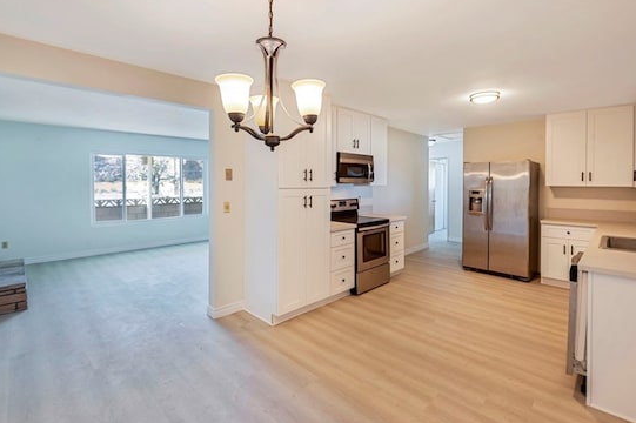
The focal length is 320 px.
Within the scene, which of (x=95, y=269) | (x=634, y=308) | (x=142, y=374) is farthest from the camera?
(x=95, y=269)

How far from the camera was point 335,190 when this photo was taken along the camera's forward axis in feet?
15.6

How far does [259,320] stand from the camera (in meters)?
3.34

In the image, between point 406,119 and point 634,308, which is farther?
point 406,119

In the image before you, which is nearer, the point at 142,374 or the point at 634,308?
the point at 634,308

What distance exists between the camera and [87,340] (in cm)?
290

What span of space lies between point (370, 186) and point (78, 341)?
4276 mm

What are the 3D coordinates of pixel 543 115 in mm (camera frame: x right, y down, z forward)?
(3333, -1421, 4739)

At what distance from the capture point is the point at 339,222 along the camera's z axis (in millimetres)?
4111

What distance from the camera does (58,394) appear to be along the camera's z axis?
2155 millimetres

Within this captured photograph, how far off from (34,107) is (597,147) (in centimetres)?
764

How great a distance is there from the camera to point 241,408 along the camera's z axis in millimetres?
2042

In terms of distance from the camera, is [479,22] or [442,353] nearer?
[479,22]

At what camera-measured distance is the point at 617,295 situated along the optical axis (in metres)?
1.93

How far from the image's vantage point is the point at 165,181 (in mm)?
7289

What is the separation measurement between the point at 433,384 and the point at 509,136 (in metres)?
4.51

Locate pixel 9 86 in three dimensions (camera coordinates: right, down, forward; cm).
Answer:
(-338, -137, 346)

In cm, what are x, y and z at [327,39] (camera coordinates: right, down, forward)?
(7, -125, 231)

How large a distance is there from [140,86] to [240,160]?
1.14 meters

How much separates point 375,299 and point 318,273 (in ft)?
2.85

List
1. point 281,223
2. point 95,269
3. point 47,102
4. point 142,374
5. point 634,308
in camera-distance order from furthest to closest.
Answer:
point 95,269
point 47,102
point 281,223
point 142,374
point 634,308

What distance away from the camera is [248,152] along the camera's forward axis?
346 cm

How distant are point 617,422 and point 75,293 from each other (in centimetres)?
536
